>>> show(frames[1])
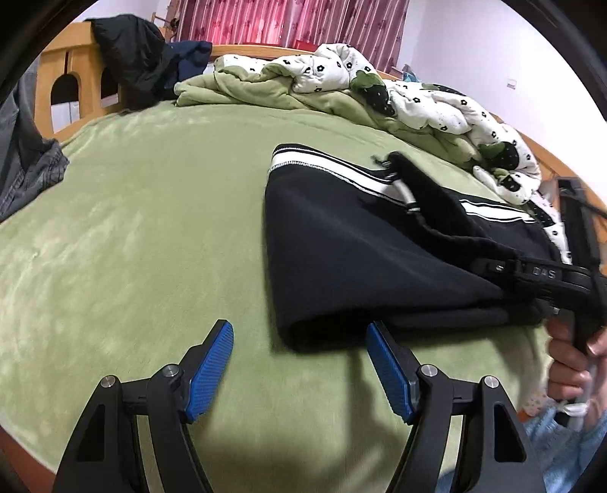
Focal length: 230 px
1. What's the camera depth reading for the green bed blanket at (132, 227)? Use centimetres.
Approx. 17.0 centimeters
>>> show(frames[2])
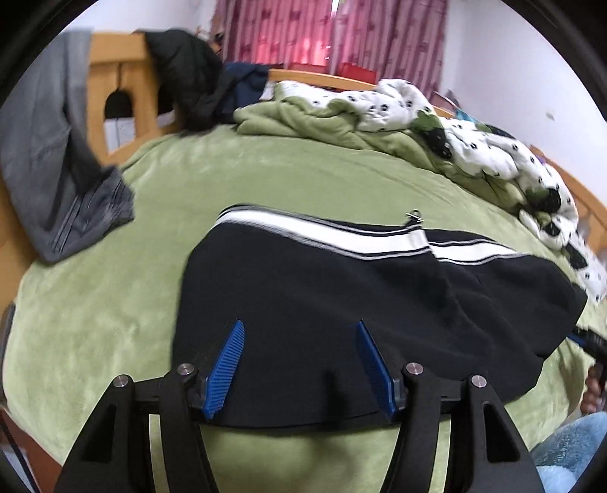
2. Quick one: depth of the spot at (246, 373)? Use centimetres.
Approx. 14.4 centimeters
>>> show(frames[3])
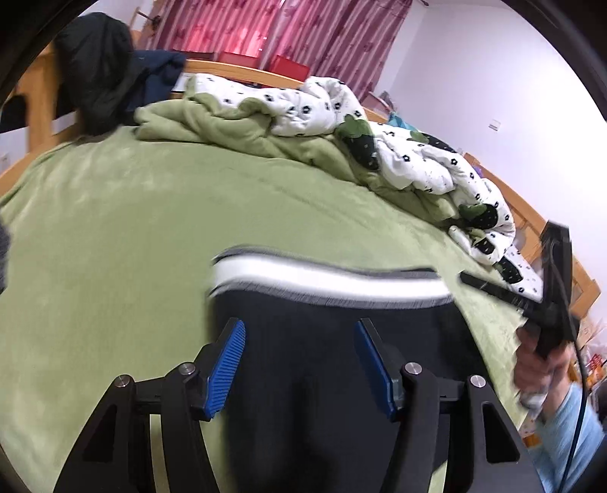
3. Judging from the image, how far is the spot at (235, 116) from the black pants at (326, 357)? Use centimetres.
Approx. 63.3 centimeters
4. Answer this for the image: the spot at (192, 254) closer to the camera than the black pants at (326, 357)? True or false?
False
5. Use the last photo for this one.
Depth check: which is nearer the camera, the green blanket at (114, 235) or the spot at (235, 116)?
The green blanket at (114, 235)
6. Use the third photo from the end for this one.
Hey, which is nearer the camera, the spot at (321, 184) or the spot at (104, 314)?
The spot at (104, 314)
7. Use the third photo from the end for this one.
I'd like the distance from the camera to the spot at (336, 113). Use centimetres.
Approx. 67.4 centimeters
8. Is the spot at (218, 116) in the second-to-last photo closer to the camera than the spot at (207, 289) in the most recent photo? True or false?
False
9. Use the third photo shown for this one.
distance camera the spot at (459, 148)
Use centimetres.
Approx. 132.6 centimeters
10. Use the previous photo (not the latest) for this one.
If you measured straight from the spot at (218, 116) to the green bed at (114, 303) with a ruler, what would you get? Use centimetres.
Approx. 83.7 centimeters
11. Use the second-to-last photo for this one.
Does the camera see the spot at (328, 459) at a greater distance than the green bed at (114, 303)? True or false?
False
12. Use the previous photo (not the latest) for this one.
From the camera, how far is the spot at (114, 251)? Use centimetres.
Approx. 24.3 centimeters
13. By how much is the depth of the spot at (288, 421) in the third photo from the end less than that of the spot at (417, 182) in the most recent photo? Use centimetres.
53.8 centimeters
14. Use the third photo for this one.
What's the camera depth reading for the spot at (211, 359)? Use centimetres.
Approx. 7.9 centimeters
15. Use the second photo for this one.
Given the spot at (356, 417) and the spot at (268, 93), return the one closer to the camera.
The spot at (356, 417)
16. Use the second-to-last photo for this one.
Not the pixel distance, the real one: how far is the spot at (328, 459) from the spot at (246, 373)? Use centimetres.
Approx. 8.9 centimeters
